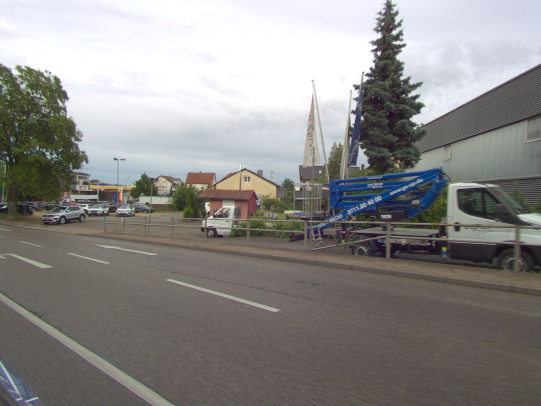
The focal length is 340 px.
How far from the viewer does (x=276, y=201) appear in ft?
202

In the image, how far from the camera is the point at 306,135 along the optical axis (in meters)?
17.2

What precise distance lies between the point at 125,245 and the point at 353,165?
10813 mm

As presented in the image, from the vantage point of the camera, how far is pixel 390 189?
10.1 metres

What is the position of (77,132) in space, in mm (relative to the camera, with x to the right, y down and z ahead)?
(-20563, -7317, 36010)

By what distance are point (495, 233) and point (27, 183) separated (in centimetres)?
4423

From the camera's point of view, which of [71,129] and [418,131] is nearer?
[418,131]

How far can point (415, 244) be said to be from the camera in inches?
352

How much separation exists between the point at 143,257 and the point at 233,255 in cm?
266

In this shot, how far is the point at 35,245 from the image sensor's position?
45.1ft

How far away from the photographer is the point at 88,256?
34.4 feet

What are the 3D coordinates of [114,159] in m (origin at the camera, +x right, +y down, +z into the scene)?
(-22.59, -6.14, 48.94)

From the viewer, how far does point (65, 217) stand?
102 ft

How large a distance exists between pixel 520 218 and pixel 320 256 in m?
4.52

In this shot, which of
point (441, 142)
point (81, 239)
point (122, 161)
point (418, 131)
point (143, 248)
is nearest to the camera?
point (143, 248)

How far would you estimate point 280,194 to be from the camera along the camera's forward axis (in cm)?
6504

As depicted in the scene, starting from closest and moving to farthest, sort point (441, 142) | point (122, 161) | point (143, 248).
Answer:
point (143, 248)
point (441, 142)
point (122, 161)

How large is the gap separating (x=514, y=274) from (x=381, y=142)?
36.5ft

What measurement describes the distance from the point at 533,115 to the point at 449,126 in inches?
281

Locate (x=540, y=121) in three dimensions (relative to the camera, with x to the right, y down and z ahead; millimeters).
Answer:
(10848, -3191, 13471)

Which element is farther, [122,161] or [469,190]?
[122,161]

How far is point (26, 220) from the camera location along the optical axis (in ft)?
117
